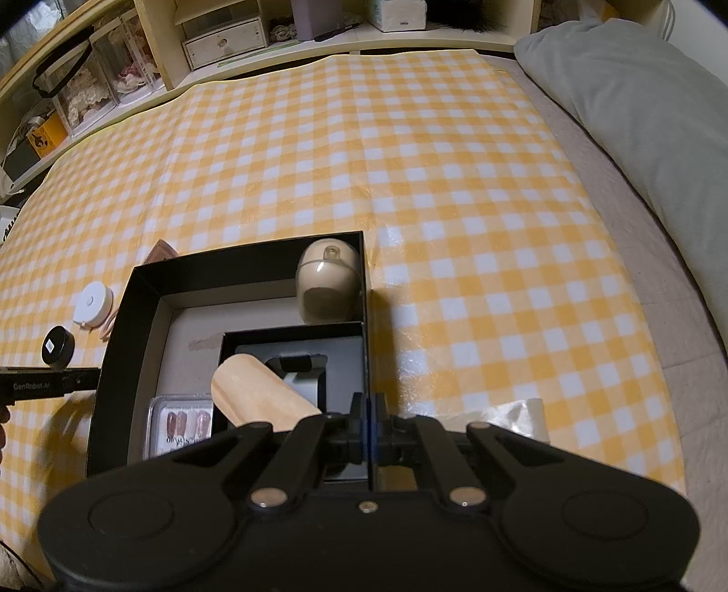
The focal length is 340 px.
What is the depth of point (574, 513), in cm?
4.5
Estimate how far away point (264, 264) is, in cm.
27.3
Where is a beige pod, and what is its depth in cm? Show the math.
Pixel: (330, 274)
Opposite edges: (328, 238), (328, 322)
Size in the image = 322 - 238 = 84 px
True size ~ 6.4 cm
Distance = focal length * true size / size in the image = 340 * 6.4 / 84 = 25.9 cm
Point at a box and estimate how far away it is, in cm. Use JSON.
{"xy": [180, 305], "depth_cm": 30.0}
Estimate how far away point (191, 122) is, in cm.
44.3
